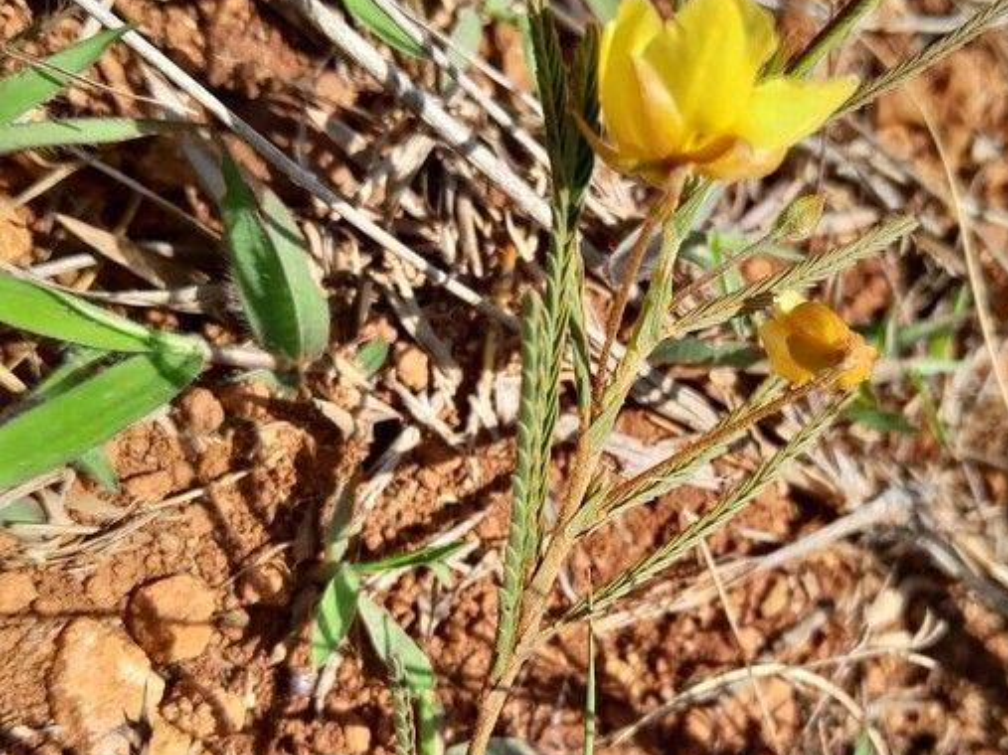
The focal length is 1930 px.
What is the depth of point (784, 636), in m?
0.34
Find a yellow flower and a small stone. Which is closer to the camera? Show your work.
Yellow flower: at (702, 90), depth ≈ 20.3 cm
Small stone: at (100, 708), depth ≈ 27.4 cm
Depths: 20.3 < 27.4
Closer to the camera: yellow flower
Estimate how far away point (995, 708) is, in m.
0.36
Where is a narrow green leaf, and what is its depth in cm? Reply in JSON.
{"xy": [521, 479], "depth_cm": 22.2}
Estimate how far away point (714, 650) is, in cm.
33.5
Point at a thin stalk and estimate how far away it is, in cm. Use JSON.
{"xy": [537, 595], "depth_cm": 23.7}
